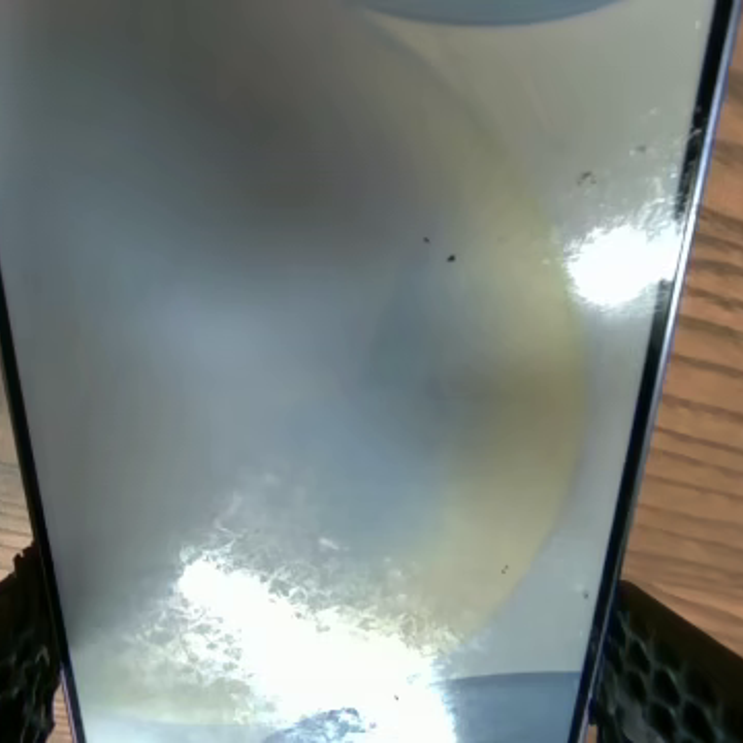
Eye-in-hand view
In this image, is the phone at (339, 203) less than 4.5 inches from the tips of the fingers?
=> Yes
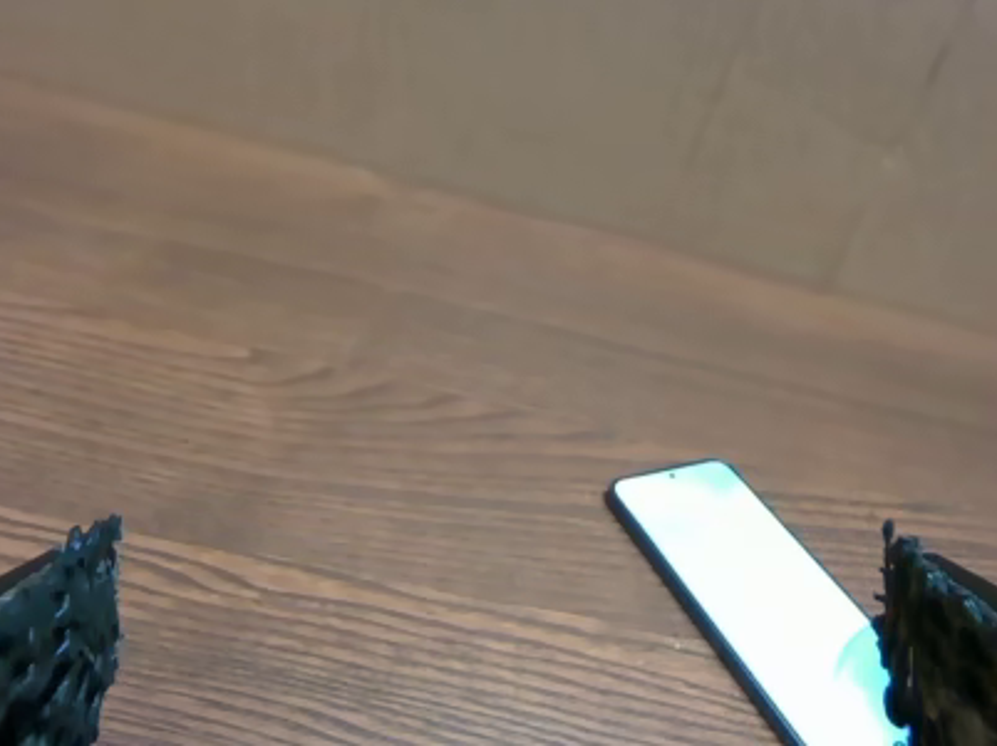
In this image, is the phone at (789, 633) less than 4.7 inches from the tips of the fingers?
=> No
